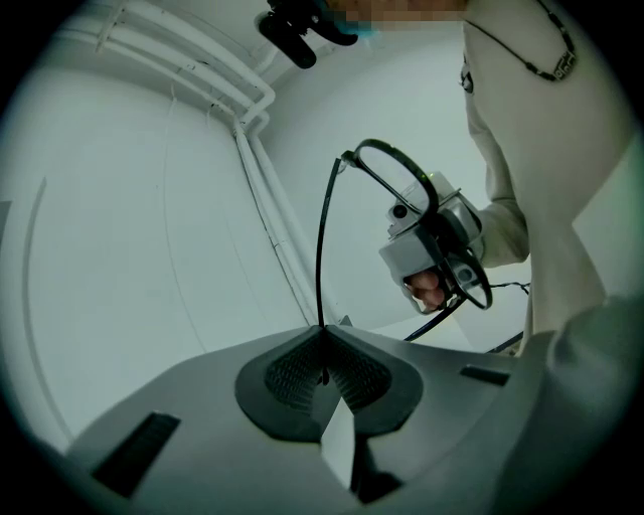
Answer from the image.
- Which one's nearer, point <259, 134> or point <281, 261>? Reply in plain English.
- I'd say point <281, 261>.
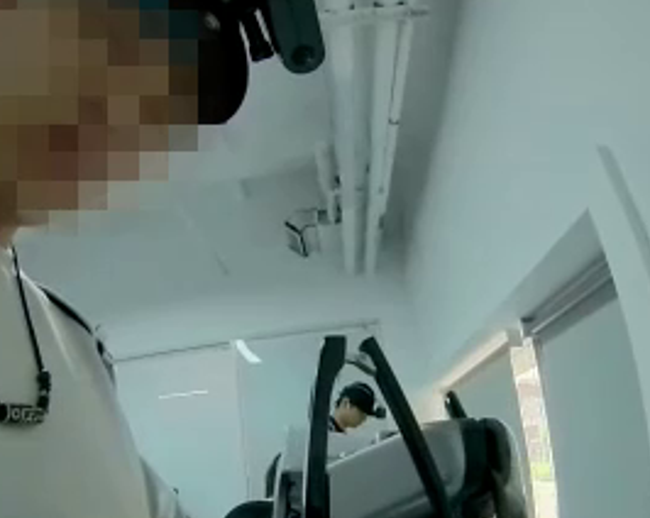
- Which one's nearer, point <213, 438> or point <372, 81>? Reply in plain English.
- I'd say point <372, 81>.
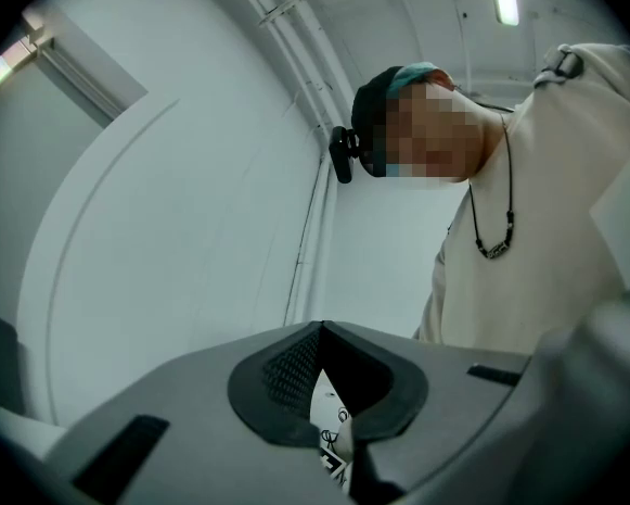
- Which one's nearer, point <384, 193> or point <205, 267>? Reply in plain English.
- I'd say point <205, 267>.
